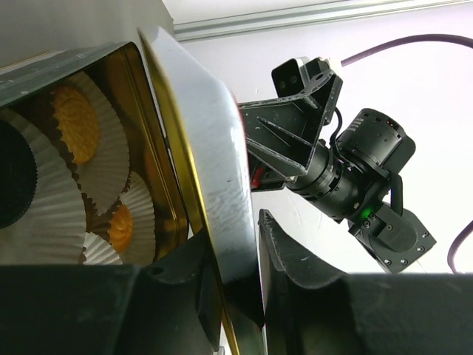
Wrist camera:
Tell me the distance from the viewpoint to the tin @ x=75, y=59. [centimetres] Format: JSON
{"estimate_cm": 13.6}
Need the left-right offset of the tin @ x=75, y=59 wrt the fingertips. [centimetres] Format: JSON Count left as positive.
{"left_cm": 8.0}
